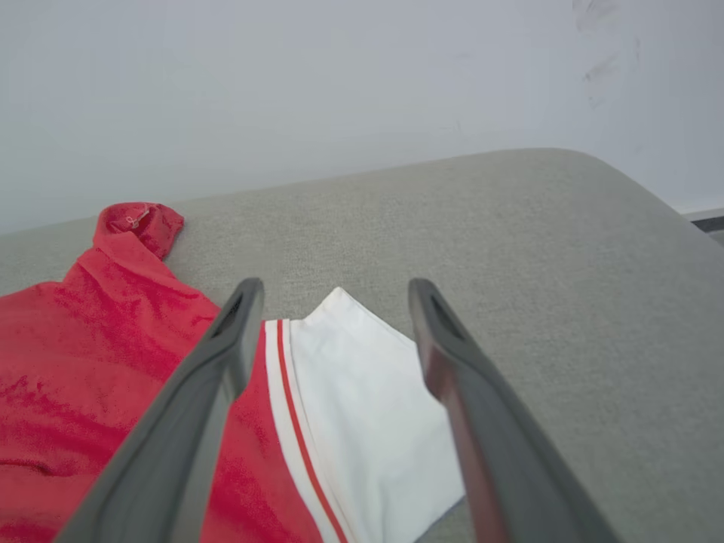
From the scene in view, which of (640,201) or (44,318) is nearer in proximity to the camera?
(44,318)

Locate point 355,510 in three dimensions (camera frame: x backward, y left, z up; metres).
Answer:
(-0.176, 0.003, -0.115)

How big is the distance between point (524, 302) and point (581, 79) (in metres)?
0.470

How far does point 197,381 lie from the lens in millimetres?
71

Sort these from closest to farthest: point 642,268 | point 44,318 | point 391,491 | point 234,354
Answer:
point 234,354 < point 391,491 < point 44,318 < point 642,268

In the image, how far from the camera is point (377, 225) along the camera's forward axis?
0.337 m

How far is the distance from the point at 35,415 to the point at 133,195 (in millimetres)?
486

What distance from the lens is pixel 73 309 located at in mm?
245

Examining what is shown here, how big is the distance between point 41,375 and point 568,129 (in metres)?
0.709

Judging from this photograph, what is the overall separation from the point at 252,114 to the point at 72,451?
1.544ft

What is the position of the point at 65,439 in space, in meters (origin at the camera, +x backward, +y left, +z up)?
(-0.174, 0.153, -0.087)

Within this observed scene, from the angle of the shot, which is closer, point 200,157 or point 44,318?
point 44,318

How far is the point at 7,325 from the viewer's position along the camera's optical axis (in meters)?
0.209

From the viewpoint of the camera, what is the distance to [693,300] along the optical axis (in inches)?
10.05

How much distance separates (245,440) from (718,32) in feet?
2.608

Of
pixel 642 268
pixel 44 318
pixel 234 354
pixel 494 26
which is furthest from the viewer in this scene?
pixel 494 26

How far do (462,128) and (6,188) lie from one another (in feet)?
2.418

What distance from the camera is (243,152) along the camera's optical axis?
55.2 cm

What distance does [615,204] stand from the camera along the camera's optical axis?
0.344m

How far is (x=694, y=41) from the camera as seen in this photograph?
0.536 metres

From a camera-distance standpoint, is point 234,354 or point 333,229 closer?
point 234,354

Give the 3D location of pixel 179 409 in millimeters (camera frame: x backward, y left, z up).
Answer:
(-64, 33, -25)

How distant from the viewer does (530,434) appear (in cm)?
6.9
